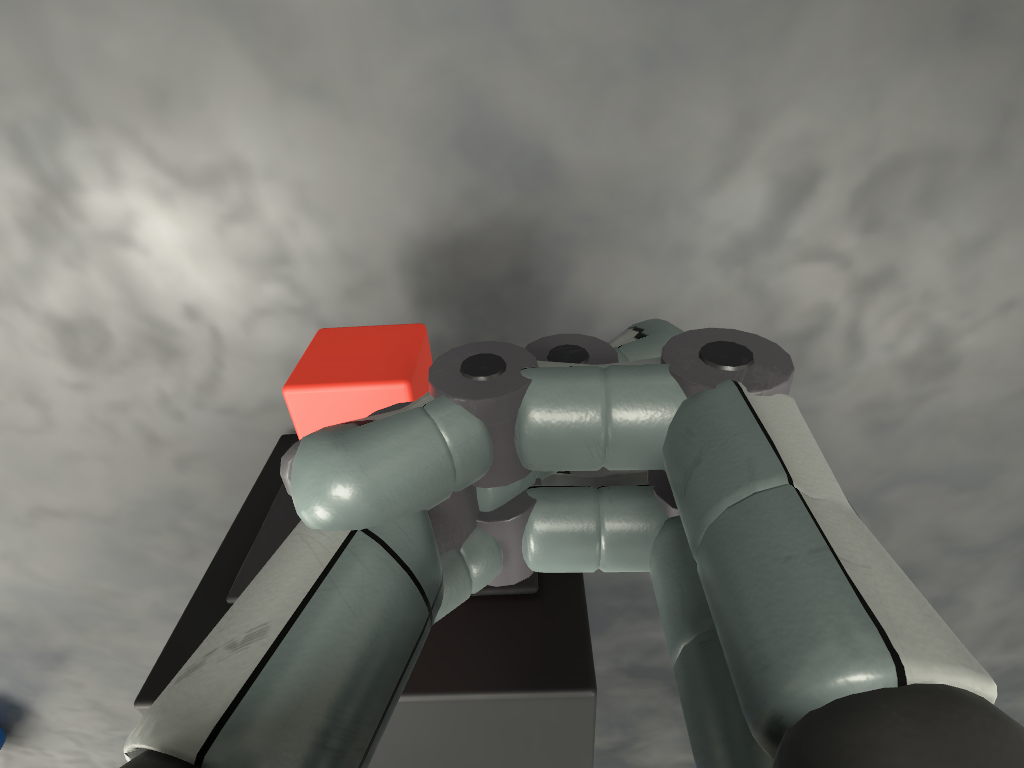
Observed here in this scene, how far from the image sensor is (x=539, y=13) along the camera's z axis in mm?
163

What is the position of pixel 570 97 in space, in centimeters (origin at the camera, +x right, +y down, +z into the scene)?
(1.9, -9.1, 17.5)

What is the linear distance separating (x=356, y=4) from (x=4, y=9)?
4.11 inches

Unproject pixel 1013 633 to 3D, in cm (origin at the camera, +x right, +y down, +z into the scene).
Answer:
(30.8, 15.3, 33.9)

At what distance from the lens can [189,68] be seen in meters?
0.171

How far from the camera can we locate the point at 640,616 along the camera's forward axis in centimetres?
33.0

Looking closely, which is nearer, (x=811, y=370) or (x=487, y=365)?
(x=487, y=365)

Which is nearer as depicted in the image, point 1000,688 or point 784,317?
point 784,317

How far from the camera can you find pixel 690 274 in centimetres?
20.9

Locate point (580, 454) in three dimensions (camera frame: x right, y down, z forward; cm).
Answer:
(0.9, 1.0, 7.6)

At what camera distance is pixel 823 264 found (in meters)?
0.206

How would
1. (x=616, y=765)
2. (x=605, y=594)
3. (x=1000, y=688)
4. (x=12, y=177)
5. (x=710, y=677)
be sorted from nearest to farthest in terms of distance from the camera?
(x=710, y=677) < (x=12, y=177) < (x=605, y=594) < (x=1000, y=688) < (x=616, y=765)

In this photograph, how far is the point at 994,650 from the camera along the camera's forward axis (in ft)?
1.146

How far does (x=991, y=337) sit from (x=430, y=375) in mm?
252

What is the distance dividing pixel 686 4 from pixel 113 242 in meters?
0.210

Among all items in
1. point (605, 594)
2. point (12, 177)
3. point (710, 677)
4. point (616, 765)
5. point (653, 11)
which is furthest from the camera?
point (616, 765)

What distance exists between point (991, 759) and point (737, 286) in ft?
0.639

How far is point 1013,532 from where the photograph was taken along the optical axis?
0.288m

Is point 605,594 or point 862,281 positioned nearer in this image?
point 862,281

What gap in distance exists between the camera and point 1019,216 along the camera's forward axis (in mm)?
196

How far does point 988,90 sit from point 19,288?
34.7 centimetres

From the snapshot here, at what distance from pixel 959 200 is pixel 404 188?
0.637 feet

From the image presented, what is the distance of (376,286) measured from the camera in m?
0.212
